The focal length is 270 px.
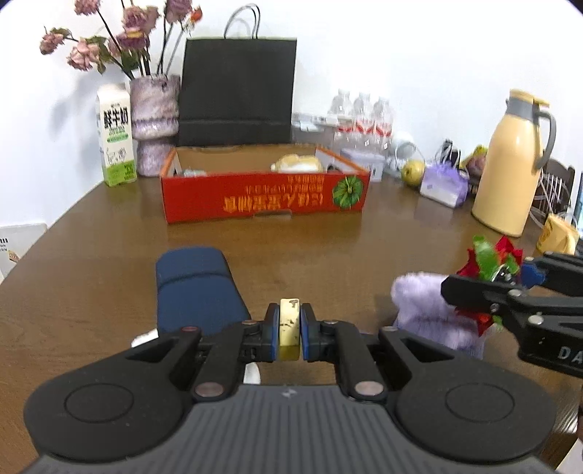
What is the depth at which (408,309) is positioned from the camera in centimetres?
19.7

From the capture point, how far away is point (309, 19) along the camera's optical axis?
536mm

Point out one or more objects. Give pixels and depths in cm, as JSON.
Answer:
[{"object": "purple pouch", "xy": [443, 184], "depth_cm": 54.8}, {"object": "black paper bag", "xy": [237, 91], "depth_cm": 52.0}, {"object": "open red cardboard box", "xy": [262, 197], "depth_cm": 39.0}, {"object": "small yellow block", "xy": [290, 328], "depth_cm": 12.4}, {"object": "pear", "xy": [413, 172], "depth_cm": 61.7}, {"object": "milk carton", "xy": [116, 137], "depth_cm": 47.0}]

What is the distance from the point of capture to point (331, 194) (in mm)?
423

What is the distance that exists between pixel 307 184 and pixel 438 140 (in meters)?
0.642

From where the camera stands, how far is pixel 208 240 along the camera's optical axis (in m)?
0.337

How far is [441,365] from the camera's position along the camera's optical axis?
2.48 inches

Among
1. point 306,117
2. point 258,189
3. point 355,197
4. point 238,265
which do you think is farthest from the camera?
point 306,117

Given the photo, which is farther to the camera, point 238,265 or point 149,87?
point 149,87

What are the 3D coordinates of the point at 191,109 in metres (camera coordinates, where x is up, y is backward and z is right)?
(0.295, -0.521, -0.219)

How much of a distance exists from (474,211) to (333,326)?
57.9 centimetres

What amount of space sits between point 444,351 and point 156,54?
2.586ft

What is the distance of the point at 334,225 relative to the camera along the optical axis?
0.401 m

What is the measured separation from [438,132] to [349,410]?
937 mm

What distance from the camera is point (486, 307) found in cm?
11.7

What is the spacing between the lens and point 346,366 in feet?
0.230

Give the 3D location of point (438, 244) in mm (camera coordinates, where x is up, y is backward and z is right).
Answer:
(-1, -382, 234)

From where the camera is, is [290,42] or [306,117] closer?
[290,42]
